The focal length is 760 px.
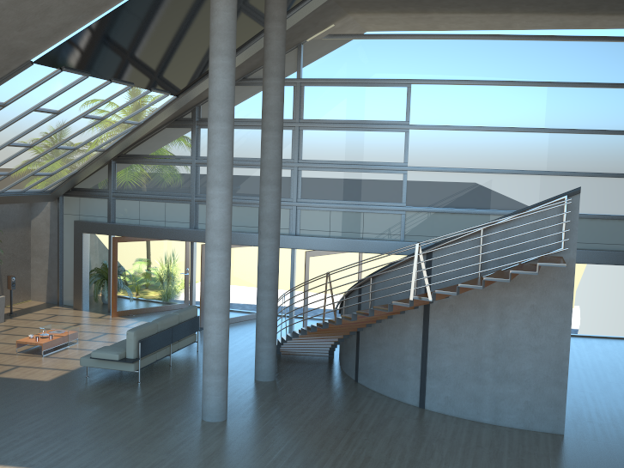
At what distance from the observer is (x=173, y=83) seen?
15.5 meters

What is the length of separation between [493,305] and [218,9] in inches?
231

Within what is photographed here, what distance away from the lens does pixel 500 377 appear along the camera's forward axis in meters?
11.4

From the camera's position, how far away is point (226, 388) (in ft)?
37.0

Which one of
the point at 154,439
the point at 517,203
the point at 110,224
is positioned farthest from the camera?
the point at 110,224

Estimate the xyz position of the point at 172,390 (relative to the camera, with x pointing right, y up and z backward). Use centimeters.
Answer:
(-233, -262, -1273)

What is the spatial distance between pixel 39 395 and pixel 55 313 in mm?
7031

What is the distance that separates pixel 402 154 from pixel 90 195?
8.04 m

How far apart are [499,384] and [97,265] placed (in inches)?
539

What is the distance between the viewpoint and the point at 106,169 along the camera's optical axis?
19023 millimetres

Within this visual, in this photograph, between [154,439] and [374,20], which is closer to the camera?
[154,439]

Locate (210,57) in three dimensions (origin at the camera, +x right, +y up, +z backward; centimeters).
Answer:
(-144, 251, -1085)

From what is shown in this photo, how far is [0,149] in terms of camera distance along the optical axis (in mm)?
14482

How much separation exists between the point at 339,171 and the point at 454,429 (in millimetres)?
7263

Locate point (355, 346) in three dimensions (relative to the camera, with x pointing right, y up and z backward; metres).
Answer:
(0.79, -2.02, -13.66)

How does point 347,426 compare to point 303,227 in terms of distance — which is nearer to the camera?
point 347,426

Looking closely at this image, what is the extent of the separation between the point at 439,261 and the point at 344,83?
6254 mm

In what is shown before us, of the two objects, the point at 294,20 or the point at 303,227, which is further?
the point at 303,227

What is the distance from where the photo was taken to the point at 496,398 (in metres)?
11.5

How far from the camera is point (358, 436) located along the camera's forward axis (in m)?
10.8

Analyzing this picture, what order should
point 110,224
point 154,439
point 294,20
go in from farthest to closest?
point 110,224, point 294,20, point 154,439

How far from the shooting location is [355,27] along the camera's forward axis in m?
17.7

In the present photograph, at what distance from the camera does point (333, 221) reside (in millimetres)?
17038
